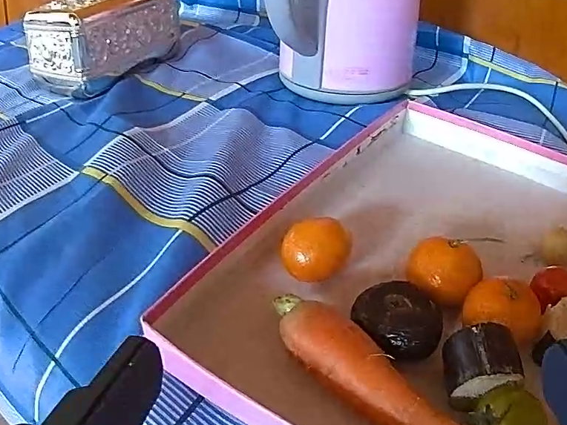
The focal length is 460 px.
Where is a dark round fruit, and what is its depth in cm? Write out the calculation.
Pixel: (398, 320)
Edges: (370, 288), (434, 352)
Span in pixels = √((434 - 370)² + (352 - 288)²) = 91 px
Actual span ≈ 4.2 cm
Distance from the camera = focal length · actual span / span in pixels = 460 · 4.2 / 91 = 21.2 cm
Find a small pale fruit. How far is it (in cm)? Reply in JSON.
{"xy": [561, 245], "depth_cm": 26.4}
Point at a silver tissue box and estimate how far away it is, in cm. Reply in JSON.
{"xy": [103, 33], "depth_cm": 39.8}
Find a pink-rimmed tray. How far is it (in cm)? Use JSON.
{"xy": [236, 242], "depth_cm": 22.0}
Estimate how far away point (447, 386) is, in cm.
17.8
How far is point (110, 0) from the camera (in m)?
0.402
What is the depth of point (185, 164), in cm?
32.4
